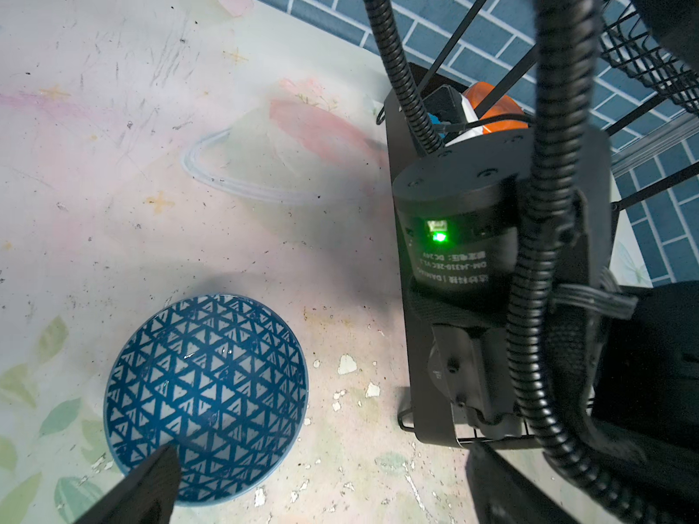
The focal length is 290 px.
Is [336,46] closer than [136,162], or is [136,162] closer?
[136,162]

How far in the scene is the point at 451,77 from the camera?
55.8 centimetres

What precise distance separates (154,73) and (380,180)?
0.28 meters

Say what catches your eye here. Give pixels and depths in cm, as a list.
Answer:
- blue-and-white bowl (207,390): 20.8 cm

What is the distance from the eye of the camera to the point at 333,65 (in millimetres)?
442

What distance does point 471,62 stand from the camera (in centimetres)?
53.9

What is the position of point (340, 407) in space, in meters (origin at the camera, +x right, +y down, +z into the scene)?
(-0.010, 0.129, 0.270)

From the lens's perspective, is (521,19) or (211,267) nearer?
(211,267)

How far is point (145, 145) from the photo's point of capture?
0.916 feet

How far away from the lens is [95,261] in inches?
8.86

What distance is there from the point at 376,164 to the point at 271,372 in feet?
0.95

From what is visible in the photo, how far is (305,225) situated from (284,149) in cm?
9.5

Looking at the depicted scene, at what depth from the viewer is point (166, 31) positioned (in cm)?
33.9

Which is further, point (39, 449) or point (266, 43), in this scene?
point (266, 43)

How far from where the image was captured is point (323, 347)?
283 mm

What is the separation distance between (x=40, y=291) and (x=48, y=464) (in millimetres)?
117

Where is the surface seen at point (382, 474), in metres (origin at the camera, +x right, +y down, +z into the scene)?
(0.030, 0.185, 0.265)

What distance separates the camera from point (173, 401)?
19.3 cm
